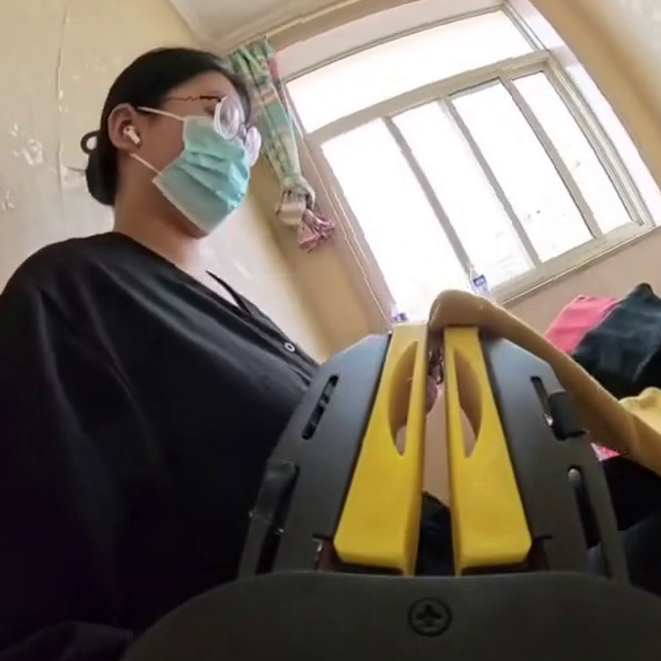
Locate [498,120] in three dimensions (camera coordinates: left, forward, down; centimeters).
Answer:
(-98.0, 192.9, -133.6)

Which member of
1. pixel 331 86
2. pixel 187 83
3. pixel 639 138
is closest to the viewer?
pixel 187 83

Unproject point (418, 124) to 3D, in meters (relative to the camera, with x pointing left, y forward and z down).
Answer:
(-0.485, 2.048, -1.283)

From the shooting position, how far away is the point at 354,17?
75.50 inches

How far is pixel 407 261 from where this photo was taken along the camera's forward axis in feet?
6.555

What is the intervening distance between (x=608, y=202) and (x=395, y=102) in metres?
1.488

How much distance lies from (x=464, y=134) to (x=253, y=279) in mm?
1570

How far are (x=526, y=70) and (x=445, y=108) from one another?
2.218 feet

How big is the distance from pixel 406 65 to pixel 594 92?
1.251 m

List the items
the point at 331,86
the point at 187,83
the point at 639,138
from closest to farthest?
the point at 187,83
the point at 639,138
the point at 331,86

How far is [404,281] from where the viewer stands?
6.538ft

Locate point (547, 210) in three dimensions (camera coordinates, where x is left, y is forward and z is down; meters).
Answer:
(-1.227, 1.827, -0.722)

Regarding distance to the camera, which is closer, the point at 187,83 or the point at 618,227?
the point at 187,83

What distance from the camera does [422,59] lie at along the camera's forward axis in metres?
2.073

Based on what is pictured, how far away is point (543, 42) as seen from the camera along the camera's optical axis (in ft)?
5.879

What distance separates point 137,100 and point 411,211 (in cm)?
181.6

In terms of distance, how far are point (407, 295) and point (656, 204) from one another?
1.622 metres

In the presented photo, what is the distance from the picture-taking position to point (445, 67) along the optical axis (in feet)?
6.660

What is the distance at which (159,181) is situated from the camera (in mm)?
414

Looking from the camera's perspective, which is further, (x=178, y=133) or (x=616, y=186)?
(x=616, y=186)

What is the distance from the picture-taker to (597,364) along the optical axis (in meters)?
0.701

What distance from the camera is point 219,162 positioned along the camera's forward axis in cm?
43.2
